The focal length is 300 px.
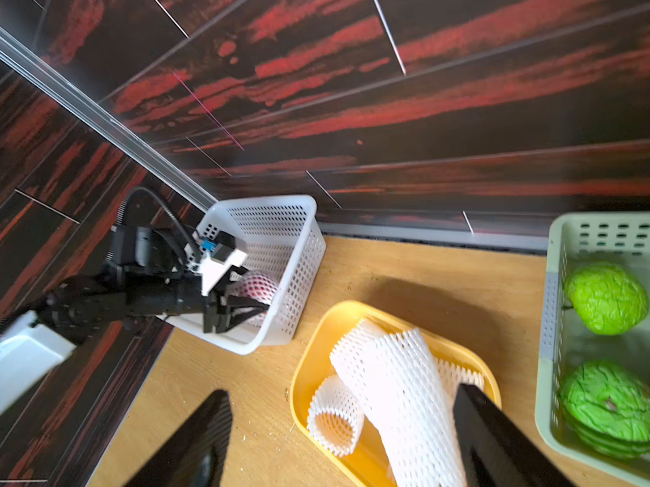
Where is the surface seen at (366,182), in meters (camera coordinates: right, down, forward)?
(0.064, -0.088, 0.450)

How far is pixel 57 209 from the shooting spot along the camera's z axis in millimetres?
647

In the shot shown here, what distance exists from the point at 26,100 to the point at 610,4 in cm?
87.1

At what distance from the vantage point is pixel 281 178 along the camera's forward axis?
1.840ft

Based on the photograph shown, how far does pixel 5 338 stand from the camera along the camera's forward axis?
34.3 cm

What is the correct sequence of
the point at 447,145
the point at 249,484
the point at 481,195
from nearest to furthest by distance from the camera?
the point at 447,145 < the point at 481,195 < the point at 249,484

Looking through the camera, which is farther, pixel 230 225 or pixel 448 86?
pixel 230 225

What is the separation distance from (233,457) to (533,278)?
20.00 inches

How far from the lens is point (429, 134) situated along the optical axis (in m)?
0.317

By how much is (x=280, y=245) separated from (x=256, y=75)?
0.380m

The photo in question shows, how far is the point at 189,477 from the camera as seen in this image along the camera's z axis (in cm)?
8.0

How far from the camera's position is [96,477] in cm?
66.2

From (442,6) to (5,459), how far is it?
3.270ft

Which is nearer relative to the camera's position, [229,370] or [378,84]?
[378,84]

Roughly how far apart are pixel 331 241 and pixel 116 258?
1.150 ft

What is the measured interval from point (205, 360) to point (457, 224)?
552 millimetres

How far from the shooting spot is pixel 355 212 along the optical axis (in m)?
0.556

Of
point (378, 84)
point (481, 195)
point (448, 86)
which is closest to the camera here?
point (448, 86)

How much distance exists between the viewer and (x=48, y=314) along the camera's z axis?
36.2 cm

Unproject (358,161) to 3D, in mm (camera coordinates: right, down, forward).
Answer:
(48, -108, 413)

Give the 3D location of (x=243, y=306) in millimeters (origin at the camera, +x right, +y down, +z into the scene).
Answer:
(-130, 94, 496)

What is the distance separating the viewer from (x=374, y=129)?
34.5 cm

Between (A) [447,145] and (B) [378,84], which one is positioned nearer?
(B) [378,84]
